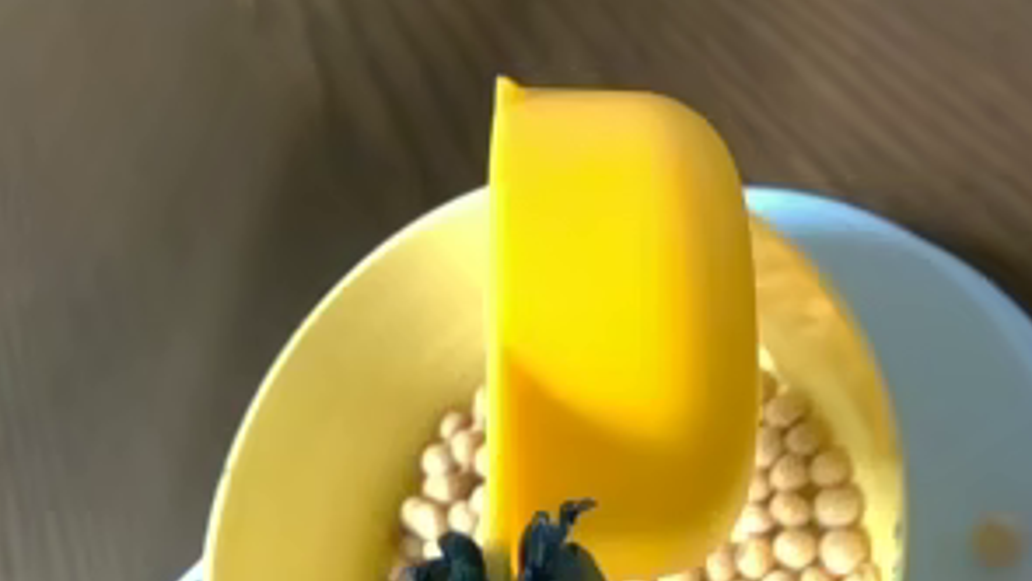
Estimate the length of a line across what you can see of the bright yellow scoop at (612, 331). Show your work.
Physical size ≈ 3.1 cm
Edge pixels: (491, 329), (753, 334)
Apparent size = √((753 - 491)² + (334 - 329)²) = 262 px
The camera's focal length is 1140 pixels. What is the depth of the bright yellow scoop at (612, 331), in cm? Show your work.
Distance = focal length · physical size / apparent size = 1140 · 3.1 / 262 = 13.5 cm
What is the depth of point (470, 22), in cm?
36.3
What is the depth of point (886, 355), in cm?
20.1
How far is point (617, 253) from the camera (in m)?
0.131
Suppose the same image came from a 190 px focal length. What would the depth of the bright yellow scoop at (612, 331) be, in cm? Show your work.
Distance = focal length · physical size / apparent size = 190 · 3.1 / 262 = 2.2 cm
